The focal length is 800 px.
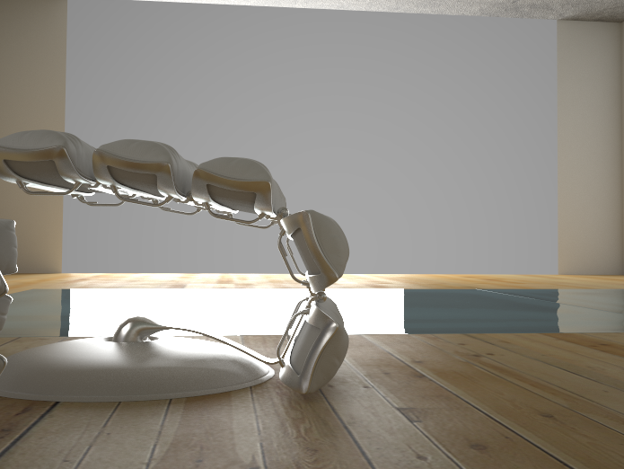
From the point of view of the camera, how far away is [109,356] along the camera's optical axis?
1.37 meters

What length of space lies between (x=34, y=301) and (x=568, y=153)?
5.57 m

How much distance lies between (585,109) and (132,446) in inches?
289

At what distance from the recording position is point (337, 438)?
3.34 ft

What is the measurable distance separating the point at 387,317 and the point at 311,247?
5.12ft

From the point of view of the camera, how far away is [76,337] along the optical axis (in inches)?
83.8

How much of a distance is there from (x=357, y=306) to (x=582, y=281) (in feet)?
10.6

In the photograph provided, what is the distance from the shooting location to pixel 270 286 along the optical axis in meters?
4.96

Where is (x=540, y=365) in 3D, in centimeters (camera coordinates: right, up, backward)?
(47, -27, -165)

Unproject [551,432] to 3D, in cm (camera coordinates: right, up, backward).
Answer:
(32, -26, -105)

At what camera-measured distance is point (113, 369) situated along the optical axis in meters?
1.32

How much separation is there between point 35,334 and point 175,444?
1.33 meters

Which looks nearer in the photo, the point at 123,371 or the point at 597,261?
the point at 123,371

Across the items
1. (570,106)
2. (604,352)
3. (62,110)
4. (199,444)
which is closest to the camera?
(199,444)

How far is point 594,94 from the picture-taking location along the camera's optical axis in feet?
24.9

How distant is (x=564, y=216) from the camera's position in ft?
24.7

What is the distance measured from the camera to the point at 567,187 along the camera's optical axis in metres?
7.54

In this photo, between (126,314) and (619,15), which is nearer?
(126,314)

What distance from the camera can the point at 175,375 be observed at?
1325mm

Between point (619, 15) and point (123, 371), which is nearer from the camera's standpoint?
point (123, 371)

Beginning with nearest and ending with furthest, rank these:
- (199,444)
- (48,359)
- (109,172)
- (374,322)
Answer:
(199,444) → (109,172) → (48,359) → (374,322)

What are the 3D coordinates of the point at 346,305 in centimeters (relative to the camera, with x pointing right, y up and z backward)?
(14, -30, -331)

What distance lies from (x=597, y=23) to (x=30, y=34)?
5.29 meters
